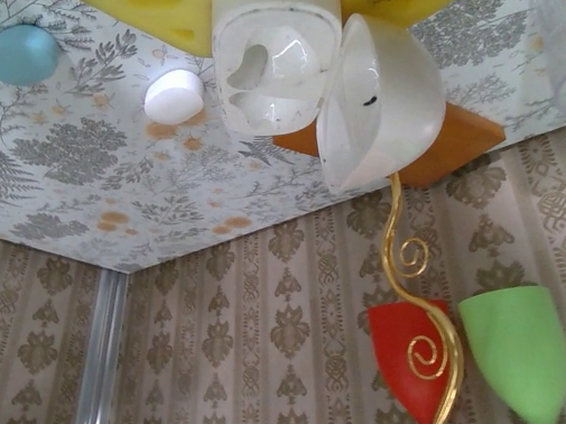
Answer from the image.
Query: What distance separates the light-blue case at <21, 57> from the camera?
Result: About 0.330 meters.
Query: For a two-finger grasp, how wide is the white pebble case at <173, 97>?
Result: About 0.053 meters.
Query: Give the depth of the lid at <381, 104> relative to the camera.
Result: About 0.060 meters.
